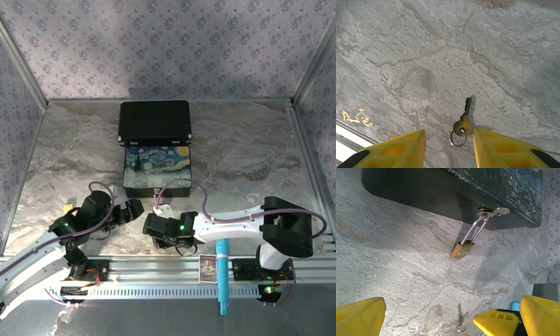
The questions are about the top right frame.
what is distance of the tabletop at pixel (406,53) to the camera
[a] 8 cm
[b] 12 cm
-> [b] 12 cm
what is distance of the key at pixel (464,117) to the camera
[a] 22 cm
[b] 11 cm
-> [b] 11 cm
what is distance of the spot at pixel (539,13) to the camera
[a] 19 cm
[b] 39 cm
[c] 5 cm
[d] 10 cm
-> [d] 10 cm
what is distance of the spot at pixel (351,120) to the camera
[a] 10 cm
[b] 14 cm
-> [b] 14 cm
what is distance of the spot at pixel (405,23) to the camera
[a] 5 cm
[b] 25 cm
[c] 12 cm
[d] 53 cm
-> [c] 12 cm
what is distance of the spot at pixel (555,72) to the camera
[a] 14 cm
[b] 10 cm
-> [b] 10 cm
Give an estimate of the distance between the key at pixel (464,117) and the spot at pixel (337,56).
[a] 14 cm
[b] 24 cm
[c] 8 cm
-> [a] 14 cm
